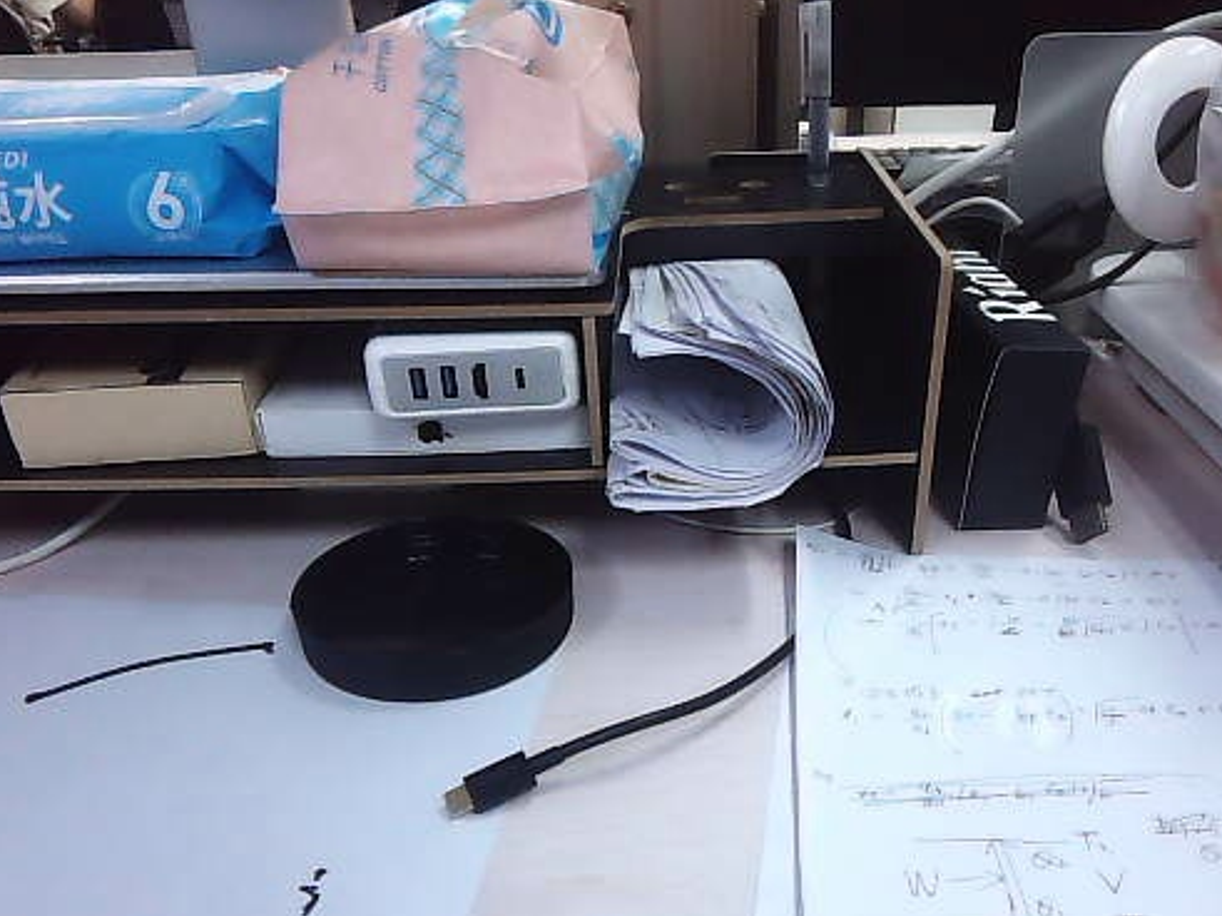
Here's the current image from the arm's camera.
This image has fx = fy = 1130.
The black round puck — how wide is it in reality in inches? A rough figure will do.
Best guess: 4 inches.
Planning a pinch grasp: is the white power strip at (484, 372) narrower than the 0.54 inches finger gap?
No
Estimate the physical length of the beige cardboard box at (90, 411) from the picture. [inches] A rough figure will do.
About 4 inches, I think.
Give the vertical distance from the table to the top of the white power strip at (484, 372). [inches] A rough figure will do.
Its top is 4 inches up.
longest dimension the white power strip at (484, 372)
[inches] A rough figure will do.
around 3 inches
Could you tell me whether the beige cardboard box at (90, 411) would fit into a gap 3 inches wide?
Yes
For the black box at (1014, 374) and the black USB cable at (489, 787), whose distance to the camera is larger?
The farther one is the black box.
